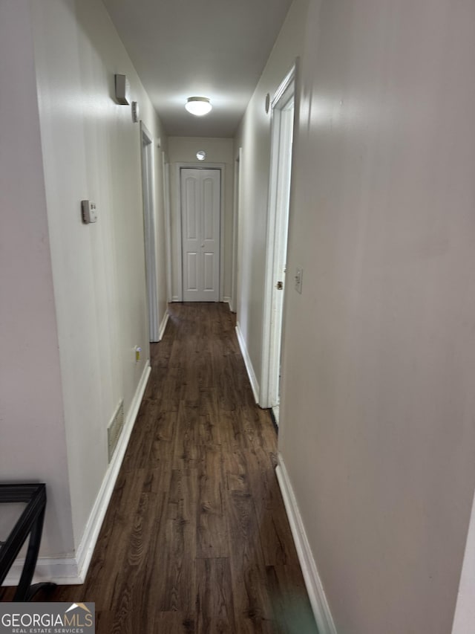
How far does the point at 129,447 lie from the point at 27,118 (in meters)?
1.92

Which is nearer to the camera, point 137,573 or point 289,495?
point 137,573

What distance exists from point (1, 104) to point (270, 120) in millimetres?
1812

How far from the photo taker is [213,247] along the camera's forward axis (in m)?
6.30

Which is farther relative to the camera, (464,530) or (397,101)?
(397,101)

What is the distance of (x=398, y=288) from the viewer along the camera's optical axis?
35.7 inches

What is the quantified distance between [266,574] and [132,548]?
1.92 feet

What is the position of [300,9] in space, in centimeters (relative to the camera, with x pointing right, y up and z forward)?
(28, 138, 186)

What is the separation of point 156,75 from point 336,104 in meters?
2.26

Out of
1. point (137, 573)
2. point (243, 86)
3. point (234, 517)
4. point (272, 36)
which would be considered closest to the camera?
point (137, 573)

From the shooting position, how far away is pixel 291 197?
6.93ft

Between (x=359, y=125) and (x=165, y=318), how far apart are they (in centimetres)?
426

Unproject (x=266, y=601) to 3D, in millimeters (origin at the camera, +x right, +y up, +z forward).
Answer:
(112, -1083, 1579)

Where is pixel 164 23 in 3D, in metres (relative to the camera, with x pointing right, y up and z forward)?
(-0.40, 1.59, 2.25)

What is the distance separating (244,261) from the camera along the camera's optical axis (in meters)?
4.20

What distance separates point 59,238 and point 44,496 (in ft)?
3.03

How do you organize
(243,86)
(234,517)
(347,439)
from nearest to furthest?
(347,439), (234,517), (243,86)

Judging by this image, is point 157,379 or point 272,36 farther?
point 157,379

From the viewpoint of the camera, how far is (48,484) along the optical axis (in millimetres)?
1528

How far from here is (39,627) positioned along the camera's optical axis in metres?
1.36

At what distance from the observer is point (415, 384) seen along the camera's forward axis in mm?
820

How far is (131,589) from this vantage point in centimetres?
160

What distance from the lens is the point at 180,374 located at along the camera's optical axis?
145 inches
